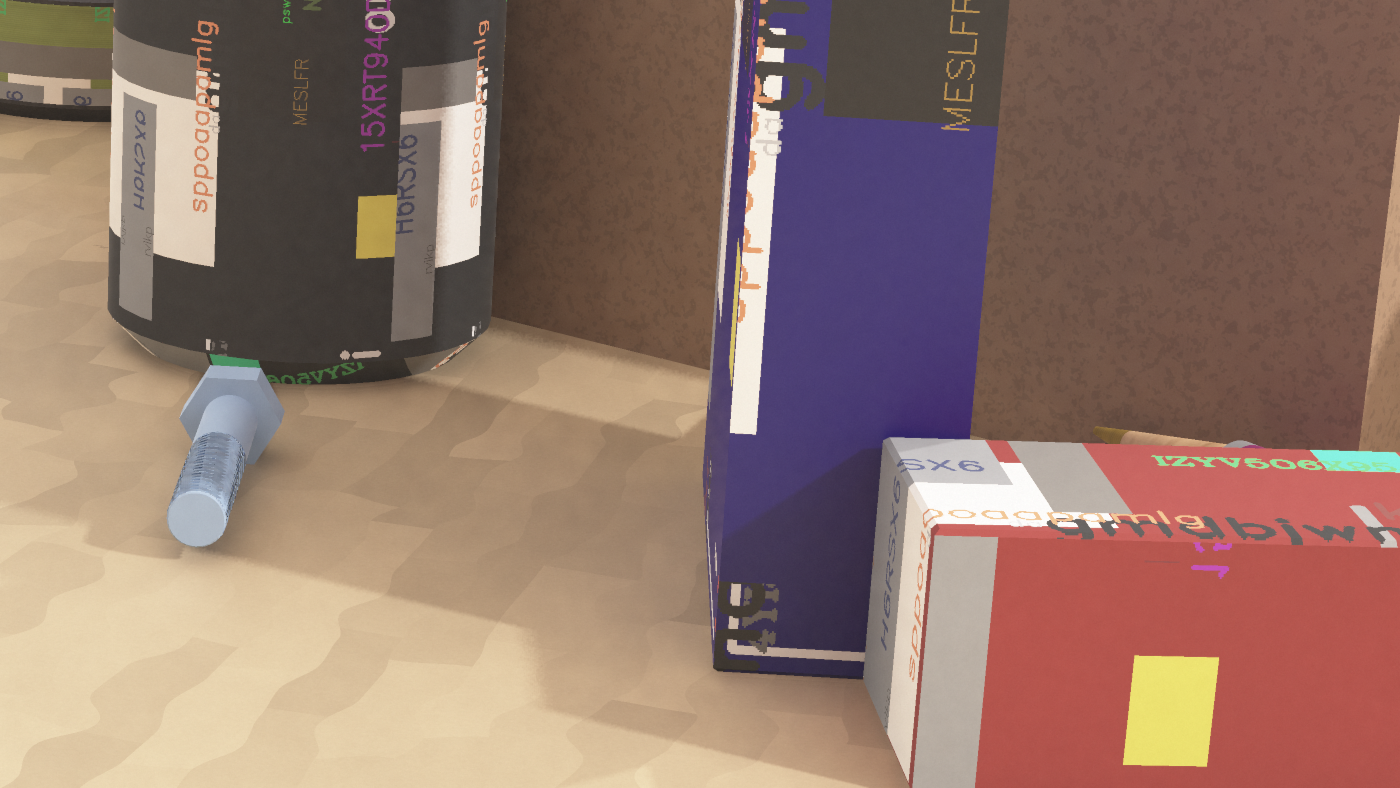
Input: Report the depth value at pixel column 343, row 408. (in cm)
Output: About 67.1 centimeters
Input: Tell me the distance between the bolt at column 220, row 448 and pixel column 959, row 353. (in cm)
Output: About 13.7 centimeters
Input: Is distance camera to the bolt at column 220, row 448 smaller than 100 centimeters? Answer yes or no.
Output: Yes
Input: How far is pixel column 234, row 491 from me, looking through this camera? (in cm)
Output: About 59.4 centimeters
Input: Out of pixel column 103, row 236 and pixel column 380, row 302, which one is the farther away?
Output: Pixel column 103, row 236
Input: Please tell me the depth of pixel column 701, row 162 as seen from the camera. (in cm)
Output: About 70.4 centimeters
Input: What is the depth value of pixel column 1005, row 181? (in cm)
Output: About 66.6 centimeters
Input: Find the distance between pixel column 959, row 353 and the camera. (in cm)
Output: About 53.5 centimeters
